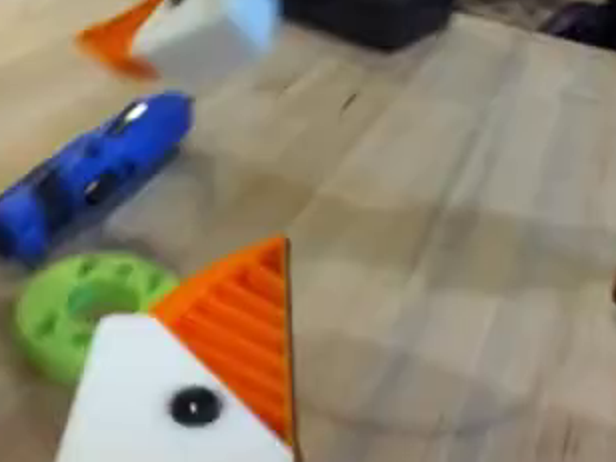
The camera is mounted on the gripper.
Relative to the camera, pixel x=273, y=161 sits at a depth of 567 mm.
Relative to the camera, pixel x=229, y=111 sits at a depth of 625 mm.
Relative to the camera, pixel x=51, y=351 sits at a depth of 347 mm.
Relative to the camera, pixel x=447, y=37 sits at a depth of 861 mm.
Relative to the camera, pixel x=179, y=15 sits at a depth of 308 mm.
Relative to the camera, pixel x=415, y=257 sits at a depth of 488 mm.
